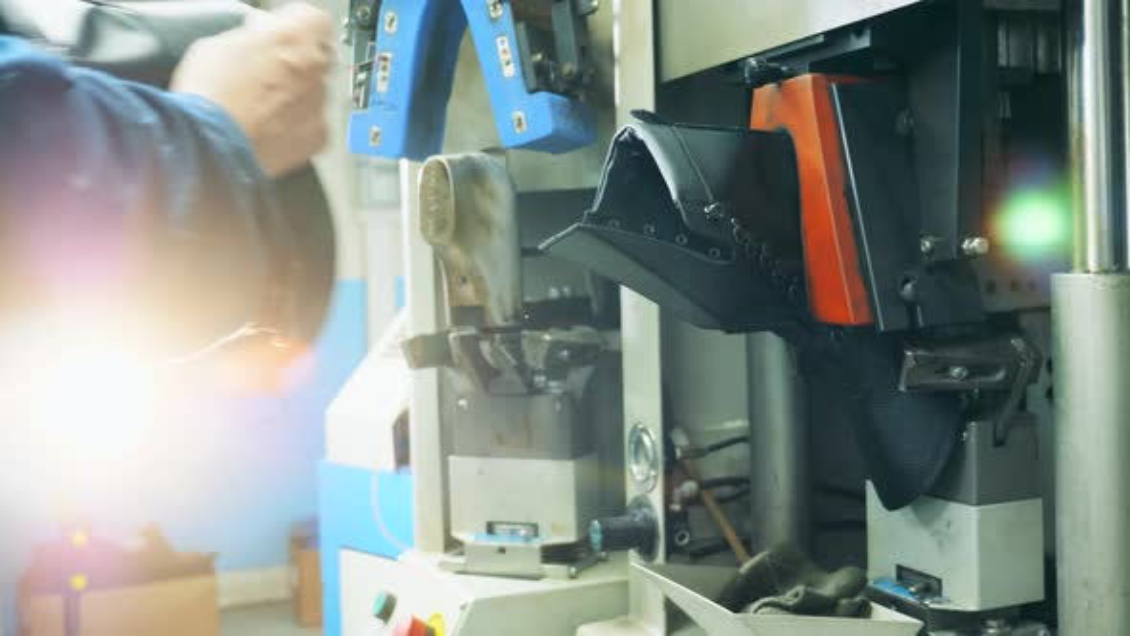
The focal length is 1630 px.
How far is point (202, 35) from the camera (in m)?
1.078
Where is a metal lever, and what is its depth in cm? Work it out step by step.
Position in the image: (975, 372)
Edge pixels: (903, 364), (1035, 378)
Size in the image = √((1035 - 903)² + (378 - 364)²) = 133 px
True size ≈ 10.8 cm
Depth = focal length · true size / size in the image = 1630 · 10.8 / 133 = 132.4 cm
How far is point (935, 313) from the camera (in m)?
1.319
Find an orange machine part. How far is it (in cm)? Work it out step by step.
Position in the image: (818, 196)
Edge pixels: (793, 79), (849, 324)
Size in the image = √((849 - 793)² + (324 - 79)²) = 251 px
True size ≈ 20.8 cm
Depth = focal length · true size / size in the image = 1630 · 20.8 / 251 = 135.1 cm
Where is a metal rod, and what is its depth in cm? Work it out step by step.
Position in the image: (776, 445)
Edge pixels: (770, 334), (782, 541)
Size in the image = √((782 - 770)² + (541 - 334)²) = 207 px
True size ≈ 20.2 cm
Depth = focal length · true size / size in the image = 1630 · 20.2 / 207 = 159.1 cm
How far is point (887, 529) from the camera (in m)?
1.435
